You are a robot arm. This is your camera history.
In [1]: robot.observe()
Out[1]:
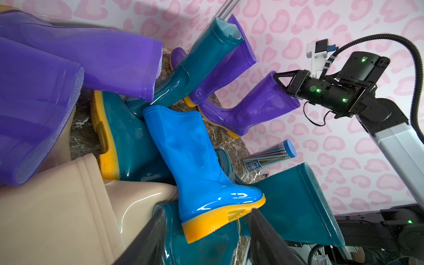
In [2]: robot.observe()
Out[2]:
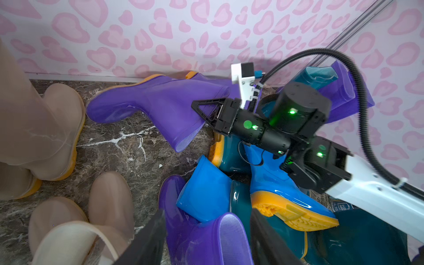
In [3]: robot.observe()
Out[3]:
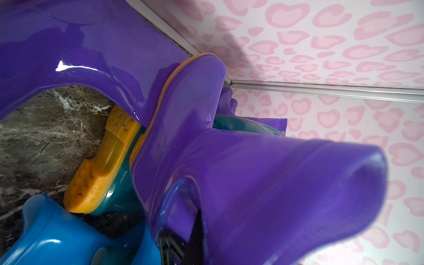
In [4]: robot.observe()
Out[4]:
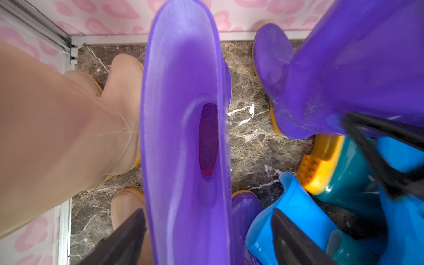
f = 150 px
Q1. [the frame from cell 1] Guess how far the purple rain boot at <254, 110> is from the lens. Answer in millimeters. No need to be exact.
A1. The depth is 514 mm.

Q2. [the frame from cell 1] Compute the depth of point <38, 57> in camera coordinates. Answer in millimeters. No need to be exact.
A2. 192 mm or so.

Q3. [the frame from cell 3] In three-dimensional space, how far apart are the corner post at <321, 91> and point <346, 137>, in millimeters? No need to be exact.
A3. Straight line: 189 mm.

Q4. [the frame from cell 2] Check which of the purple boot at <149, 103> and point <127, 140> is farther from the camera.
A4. The more distant is point <127, 140>.

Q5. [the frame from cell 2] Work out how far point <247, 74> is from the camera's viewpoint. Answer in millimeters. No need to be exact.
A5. The depth is 290 mm.

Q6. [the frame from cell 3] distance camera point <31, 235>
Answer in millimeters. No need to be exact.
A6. The depth is 165 mm.

